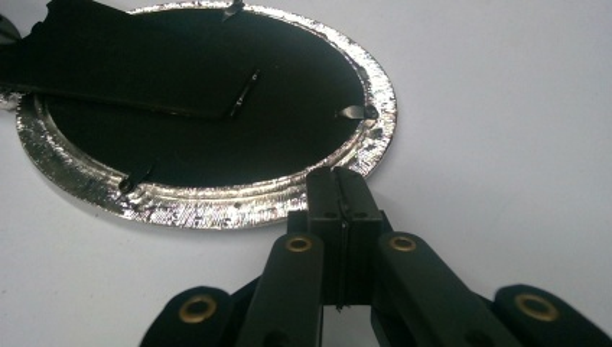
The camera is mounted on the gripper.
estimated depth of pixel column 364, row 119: 0.115 m
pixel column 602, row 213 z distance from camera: 0.110 m
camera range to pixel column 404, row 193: 0.118 m
